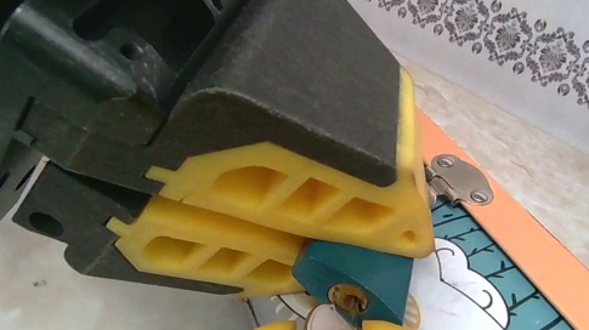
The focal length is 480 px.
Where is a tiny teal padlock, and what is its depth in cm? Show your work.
Position in the image: (366, 282)
Edges: (293, 273), (407, 298)
Apparent size = sqrt((407 - 293)^2 + (298 - 273)^2) = 117 px
Real size ≈ 2.4 cm
Depth = focal length * real size / apparent size = 480 * 2.4 / 117 = 9.8 cm
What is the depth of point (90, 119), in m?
0.061
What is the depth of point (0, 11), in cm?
6.0
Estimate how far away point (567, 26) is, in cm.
55.1
